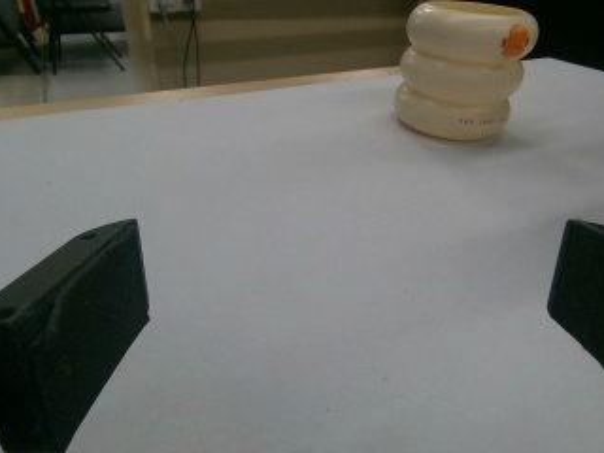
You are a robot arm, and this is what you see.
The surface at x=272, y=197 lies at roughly 27.3 centimeters from the camera.
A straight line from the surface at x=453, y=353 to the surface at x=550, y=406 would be 3.9 centimeters long.
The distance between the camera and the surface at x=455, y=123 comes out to 34.0 centimeters.
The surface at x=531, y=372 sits 16.8 centimeters from the camera.
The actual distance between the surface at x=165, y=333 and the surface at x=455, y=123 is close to 28.2 centimeters.
